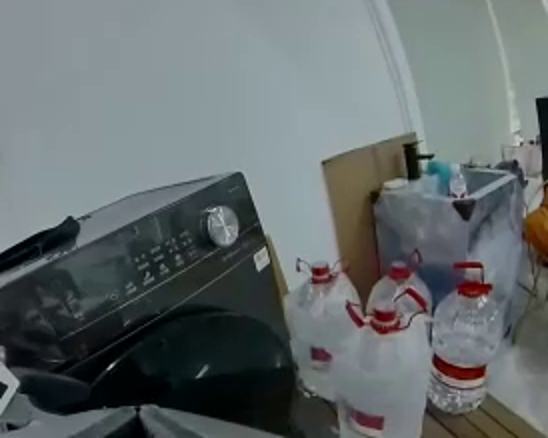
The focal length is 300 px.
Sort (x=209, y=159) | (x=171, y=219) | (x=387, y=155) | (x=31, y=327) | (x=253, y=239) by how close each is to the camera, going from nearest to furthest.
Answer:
(x=31, y=327), (x=171, y=219), (x=253, y=239), (x=209, y=159), (x=387, y=155)

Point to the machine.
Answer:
(137,273)

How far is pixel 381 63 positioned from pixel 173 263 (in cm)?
163.0

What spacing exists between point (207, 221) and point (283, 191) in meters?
0.97

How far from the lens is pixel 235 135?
1.27 metres

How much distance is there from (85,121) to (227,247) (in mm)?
899

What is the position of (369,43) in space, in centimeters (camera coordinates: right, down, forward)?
(52.9, -87.3, 155.2)

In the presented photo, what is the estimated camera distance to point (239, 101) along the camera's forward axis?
1.26 meters

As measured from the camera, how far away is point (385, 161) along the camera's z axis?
5.289 feet

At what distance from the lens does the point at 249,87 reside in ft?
4.18

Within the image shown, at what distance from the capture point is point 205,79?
1.18 meters

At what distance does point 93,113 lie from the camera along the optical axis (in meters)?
0.99

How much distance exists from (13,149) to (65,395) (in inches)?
42.78

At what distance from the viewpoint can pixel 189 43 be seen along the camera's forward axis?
1.13 metres

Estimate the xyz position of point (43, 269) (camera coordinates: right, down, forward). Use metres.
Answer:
(-0.260, 0.055, 0.275)

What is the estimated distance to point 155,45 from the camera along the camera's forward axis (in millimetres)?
1073

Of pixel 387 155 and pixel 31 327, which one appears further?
pixel 387 155

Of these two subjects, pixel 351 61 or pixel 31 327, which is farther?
pixel 351 61
